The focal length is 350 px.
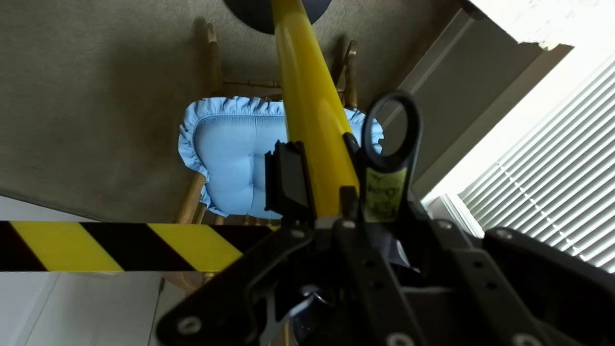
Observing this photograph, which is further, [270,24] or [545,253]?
[270,24]

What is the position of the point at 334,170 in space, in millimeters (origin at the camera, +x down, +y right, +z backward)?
(-3, 17, -249)

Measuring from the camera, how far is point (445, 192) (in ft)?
3.261

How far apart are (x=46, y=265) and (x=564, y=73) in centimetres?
97.7

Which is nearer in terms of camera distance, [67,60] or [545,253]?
[545,253]

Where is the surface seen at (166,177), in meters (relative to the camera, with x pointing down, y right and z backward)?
(0.011, -0.582, -1.427)

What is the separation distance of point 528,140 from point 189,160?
0.839 meters

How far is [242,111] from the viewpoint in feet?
2.647

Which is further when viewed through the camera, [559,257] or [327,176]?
[327,176]

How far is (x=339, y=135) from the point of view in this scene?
289mm

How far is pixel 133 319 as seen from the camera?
1292 millimetres

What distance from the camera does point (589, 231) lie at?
700 millimetres

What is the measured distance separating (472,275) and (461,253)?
1.1 centimetres

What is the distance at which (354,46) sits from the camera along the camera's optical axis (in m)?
1.116

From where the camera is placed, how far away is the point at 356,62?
123.4 cm

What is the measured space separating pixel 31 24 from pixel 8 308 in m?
0.868

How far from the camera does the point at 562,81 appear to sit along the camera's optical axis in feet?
2.640

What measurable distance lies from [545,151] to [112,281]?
1.484 metres

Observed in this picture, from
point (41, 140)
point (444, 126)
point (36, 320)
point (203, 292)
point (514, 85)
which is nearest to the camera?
point (203, 292)

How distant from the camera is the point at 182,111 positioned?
1255mm

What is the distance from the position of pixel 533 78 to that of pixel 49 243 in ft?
3.131

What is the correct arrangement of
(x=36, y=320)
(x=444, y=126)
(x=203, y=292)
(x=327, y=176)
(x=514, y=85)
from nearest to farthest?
(x=203, y=292), (x=327, y=176), (x=514, y=85), (x=444, y=126), (x=36, y=320)

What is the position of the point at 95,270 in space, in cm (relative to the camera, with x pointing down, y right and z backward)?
(6.8, -15.2, -24.9)
